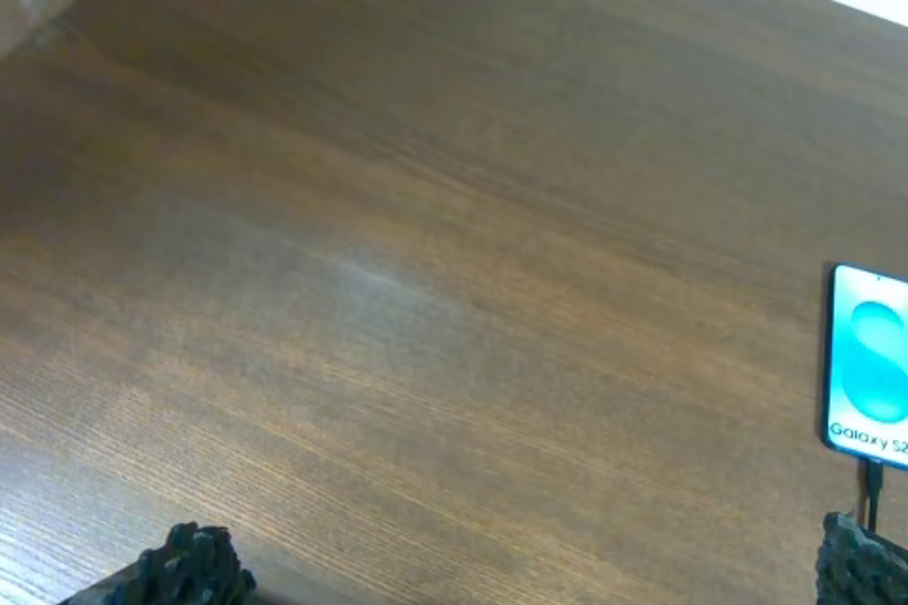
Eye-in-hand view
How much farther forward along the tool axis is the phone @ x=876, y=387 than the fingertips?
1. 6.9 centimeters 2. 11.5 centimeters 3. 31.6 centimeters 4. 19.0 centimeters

3.

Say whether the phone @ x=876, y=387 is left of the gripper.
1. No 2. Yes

1.

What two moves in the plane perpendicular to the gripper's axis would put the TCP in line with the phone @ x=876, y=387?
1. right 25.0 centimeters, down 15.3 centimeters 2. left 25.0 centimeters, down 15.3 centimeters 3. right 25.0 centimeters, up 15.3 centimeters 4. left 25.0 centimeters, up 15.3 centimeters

1.

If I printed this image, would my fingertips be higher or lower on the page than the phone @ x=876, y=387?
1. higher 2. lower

2.

